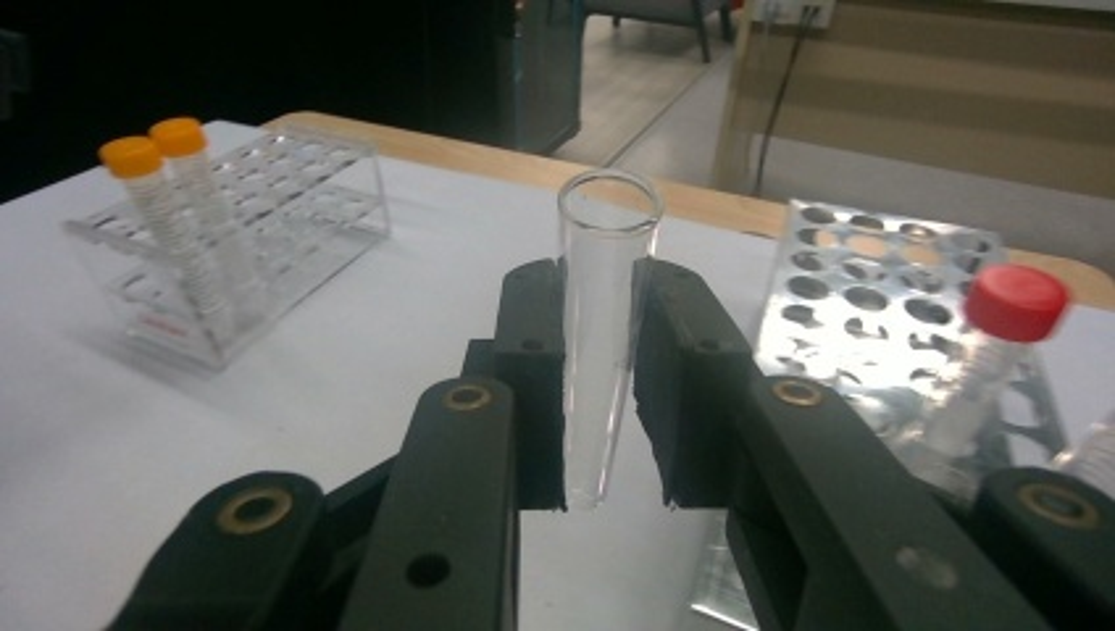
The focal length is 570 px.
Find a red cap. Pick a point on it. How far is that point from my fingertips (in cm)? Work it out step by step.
Where the fingertips would meet: at (602, 348), depth ≈ 11.2 cm
Red cap: at (1013, 303), depth ≈ 14.3 cm
Ahead = object depth - fingertip depth = 14.3 - 11.2 = 3.1 cm
Right of the fingertips ≈ 10.6 cm
Down from the fingertips ≈ -0.9 cm
Straight-line distance = sqrt(ahead^2 + right^2 + down^2) = sqrt(3.1^2 + 10.6^2 + (-0.9)^2) = 11.1 cm
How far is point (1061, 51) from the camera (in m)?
1.13
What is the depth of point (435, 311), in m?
0.35
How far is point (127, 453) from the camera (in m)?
0.27
